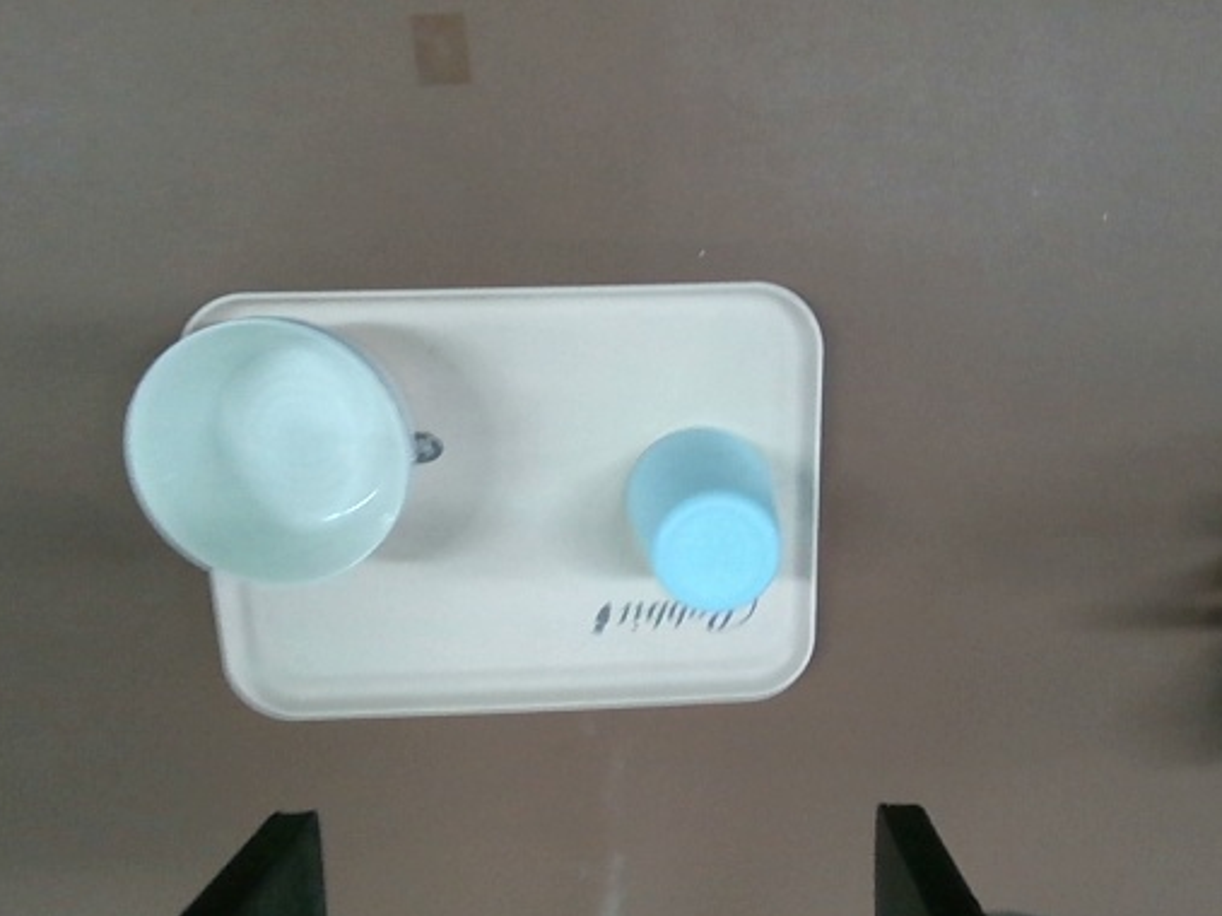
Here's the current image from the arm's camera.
the white bowl at (266, 437) depth (from camera) (centimeters) = 43
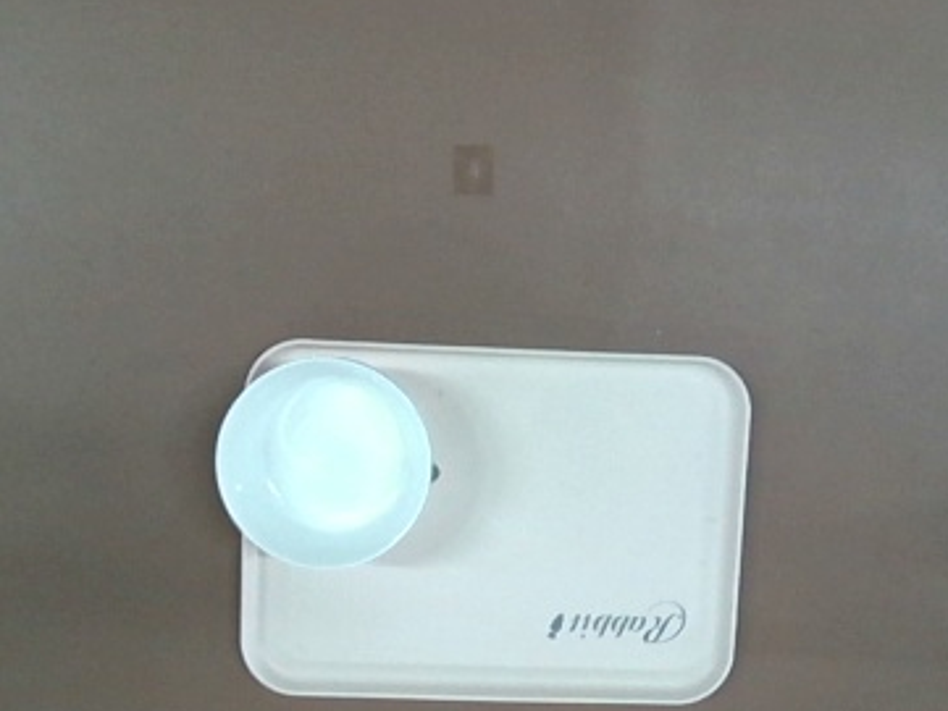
the white bowl depth (from camera) (centimeters) = 60
